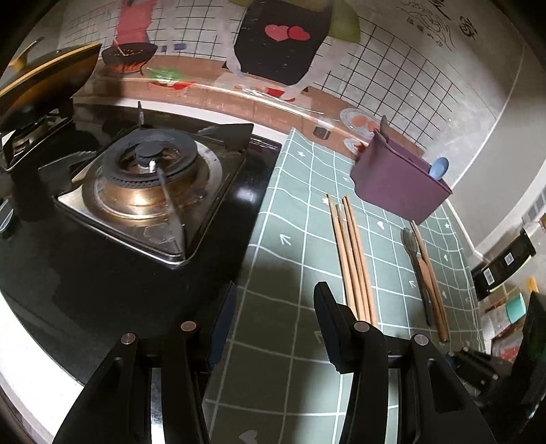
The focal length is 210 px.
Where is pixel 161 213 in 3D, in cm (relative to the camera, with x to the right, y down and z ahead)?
(-11.0, -1.7, 18.5)

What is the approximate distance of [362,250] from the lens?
9.76 inches

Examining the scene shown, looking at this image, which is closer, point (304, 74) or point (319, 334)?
point (319, 334)

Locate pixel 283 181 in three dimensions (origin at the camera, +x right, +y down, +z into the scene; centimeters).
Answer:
(1.2, -6.6, 27.9)

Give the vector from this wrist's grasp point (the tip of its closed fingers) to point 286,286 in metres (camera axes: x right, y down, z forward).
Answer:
(0.011, 0.016, 0.055)

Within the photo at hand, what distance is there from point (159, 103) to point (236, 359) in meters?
0.517

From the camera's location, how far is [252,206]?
237mm

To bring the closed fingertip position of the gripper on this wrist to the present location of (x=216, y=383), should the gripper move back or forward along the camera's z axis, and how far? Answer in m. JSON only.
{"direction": "back", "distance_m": 0.020}

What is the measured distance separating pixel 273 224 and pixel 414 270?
9.00 inches

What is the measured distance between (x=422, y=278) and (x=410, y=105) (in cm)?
34.7

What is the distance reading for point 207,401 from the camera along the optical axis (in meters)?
0.099

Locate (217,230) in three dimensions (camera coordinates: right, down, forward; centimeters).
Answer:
(-5.5, -0.1, 20.0)

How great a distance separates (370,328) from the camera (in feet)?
0.234

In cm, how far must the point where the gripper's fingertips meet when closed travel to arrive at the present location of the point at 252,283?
5.1

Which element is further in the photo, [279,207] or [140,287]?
[279,207]

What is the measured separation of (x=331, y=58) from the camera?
11.39 inches

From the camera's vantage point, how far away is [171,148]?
21.2 centimetres

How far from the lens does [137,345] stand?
0.194 ft

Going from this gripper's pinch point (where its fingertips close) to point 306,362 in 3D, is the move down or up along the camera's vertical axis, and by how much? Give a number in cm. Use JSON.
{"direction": "down", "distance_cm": 7.2}

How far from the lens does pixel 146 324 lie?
0.123 meters

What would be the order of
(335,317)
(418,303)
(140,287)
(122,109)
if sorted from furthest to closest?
(122,109) → (418,303) → (140,287) → (335,317)

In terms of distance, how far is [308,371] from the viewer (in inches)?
5.52

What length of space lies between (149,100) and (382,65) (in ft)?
1.717

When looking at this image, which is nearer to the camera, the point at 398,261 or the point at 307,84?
the point at 398,261

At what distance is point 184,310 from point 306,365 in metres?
0.106

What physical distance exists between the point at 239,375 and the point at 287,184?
0.754ft

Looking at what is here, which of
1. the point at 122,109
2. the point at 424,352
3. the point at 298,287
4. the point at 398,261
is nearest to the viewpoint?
the point at 424,352
